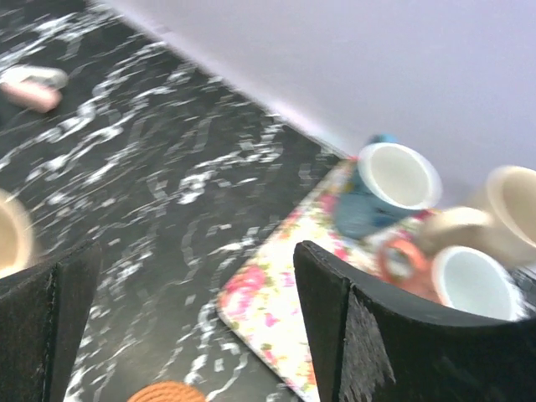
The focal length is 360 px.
If this image were mirrored left-to-right, would the reddish handle @ <397, 246> then be to the right or left of the big beige cup @ <528, 208>?
=> right
If this photo were flipped top-to-bottom, which side of the big beige cup @ <528, 208> would the reddish handle @ <397, 246> be on: right or left?
=> left
